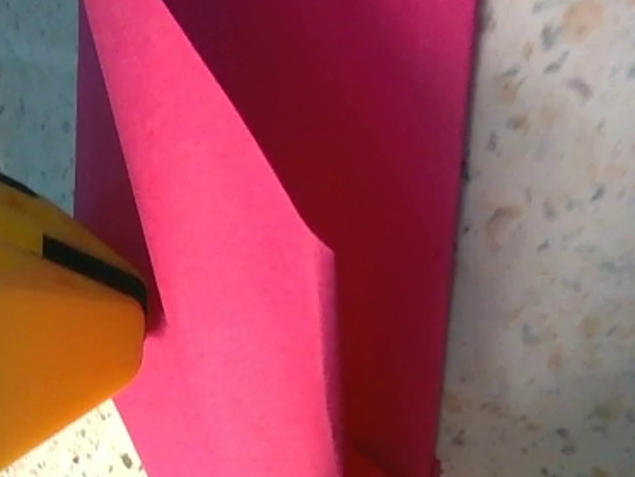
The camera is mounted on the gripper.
1. Estimate the camera's range to the spot at pixel 302,170. Use inches. A rough figure will do. Use a full sentence.
By my estimate, the spot at pixel 302,170 is 4 in from the camera.
2. Estimate the camera's range to the spot at pixel 110,312. Use inches. A rough figure will do. Use a full sentence.
By my estimate, the spot at pixel 110,312 is 4 in from the camera.
3. Estimate the camera's range to the spot at pixel 74,101. Use inches. A rough figure will do. Use a full sentence.
By my estimate, the spot at pixel 74,101 is 6 in from the camera.
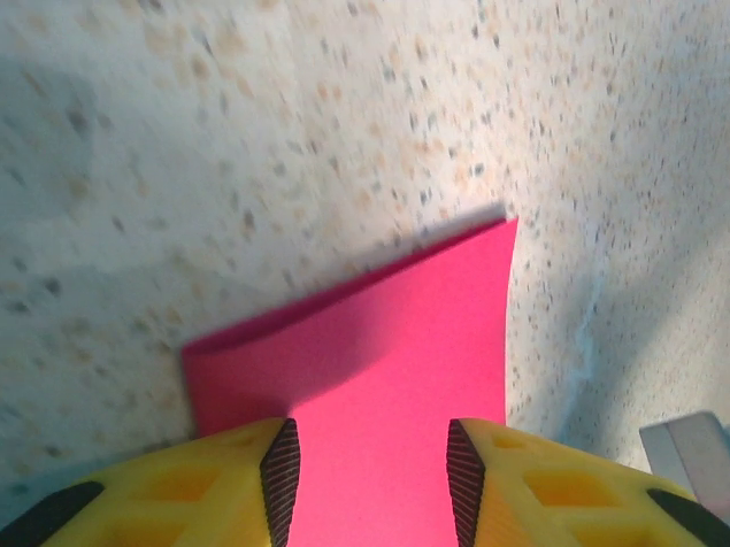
4. Estimate the camera's range to the spot at pixel 47,480. Use inches. A rough figure will do. Use a full sentence.
By my estimate, the spot at pixel 47,480 is 3 in from the camera.
5. Estimate the camera's range to the spot at pixel 92,347. Use inches. A rough figure will do. Use a full sentence.
By my estimate, the spot at pixel 92,347 is 3 in from the camera.
6. Estimate the camera's range to the spot at pixel 84,413. Use inches. A rough figure will do. Use a full sentence.
By my estimate, the spot at pixel 84,413 is 3 in from the camera.
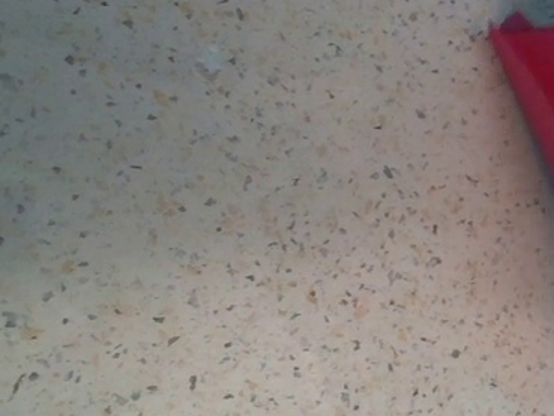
7. Estimate the camera's range to the spot at pixel 487,212. Use inches. A rough figure will do. Use a full sentence.
By my estimate, the spot at pixel 487,212 is 9 in from the camera.
8. Estimate the camera's range to the spot at pixel 200,165. Use inches. A rough figure will do. Use a full sentence.
By my estimate, the spot at pixel 200,165 is 7 in from the camera.
9. Estimate the camera's range to the spot at pixel 290,155. Use inches. A rough figure will do. Use a full sentence.
By my estimate, the spot at pixel 290,155 is 7 in from the camera.
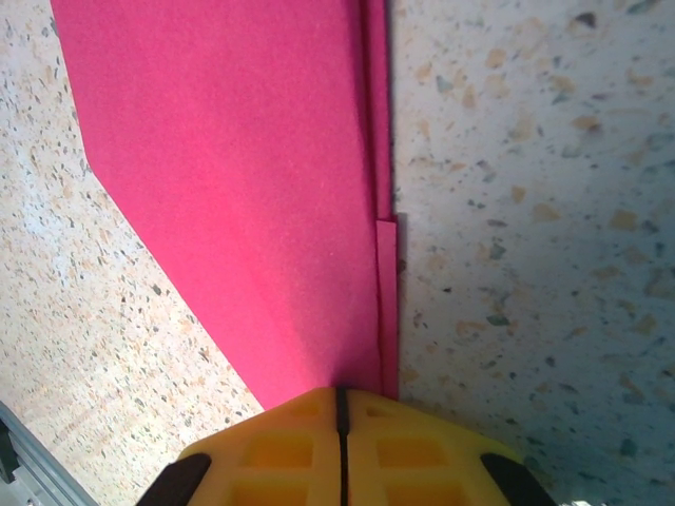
10. Estimate the camera's range to the spot at pixel 100,224. Use inches. A rough figure will do. Use a full sentence.
By my estimate, the spot at pixel 100,224 is 5 in from the camera.
11. Estimate the camera's range to the spot at pixel 387,396. Use inches. A rough figure will do. Use a full sentence.
By my estimate, the spot at pixel 387,396 is 3 in from the camera.
12. Estimate the camera's range to the spot at pixel 186,54. Use inches. A rough figure will do. Use a full sentence.
By my estimate, the spot at pixel 186,54 is 3 in from the camera.
